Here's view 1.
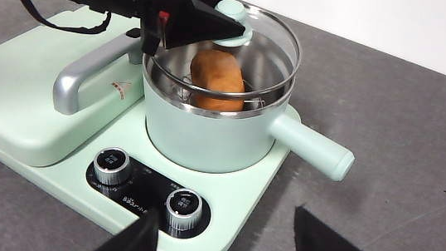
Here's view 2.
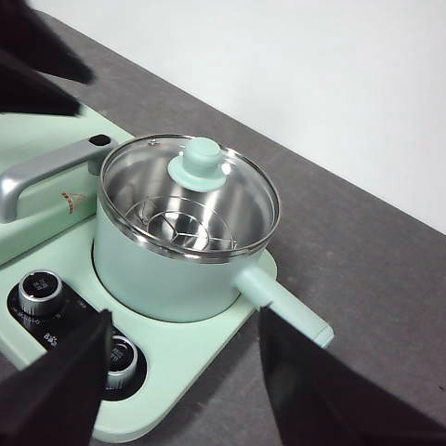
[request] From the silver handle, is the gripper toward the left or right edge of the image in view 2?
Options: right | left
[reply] right
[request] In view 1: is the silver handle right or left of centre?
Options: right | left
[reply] left
